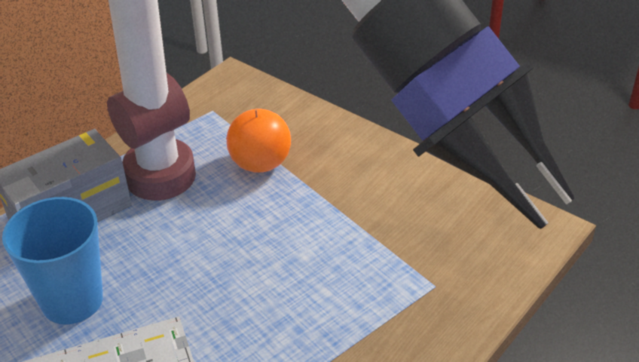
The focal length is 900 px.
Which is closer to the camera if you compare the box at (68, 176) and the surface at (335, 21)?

Going with the box at (68, 176).

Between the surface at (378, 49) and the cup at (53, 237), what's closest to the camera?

The surface at (378, 49) is the nearer one.

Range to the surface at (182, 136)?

Roughly 1132mm from the viewpoint.

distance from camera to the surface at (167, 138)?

Roughly 1012mm from the viewpoint.

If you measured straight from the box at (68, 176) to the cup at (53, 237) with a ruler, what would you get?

It comes to 78mm.

